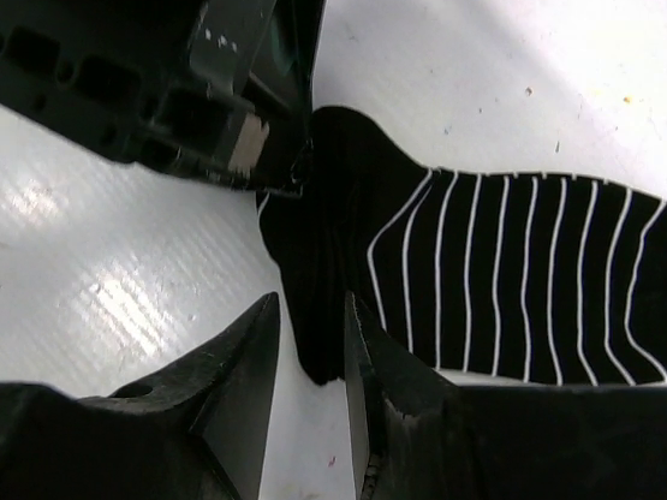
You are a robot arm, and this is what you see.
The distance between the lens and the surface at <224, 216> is 17.7 centimetres.
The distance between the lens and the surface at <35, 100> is 8.7 centimetres.
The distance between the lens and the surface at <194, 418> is 6.4 centimetres.
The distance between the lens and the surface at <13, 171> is 17.1 centimetres.
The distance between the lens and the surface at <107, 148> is 8.2 centimetres.
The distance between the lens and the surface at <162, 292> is 17.2 centimetres.
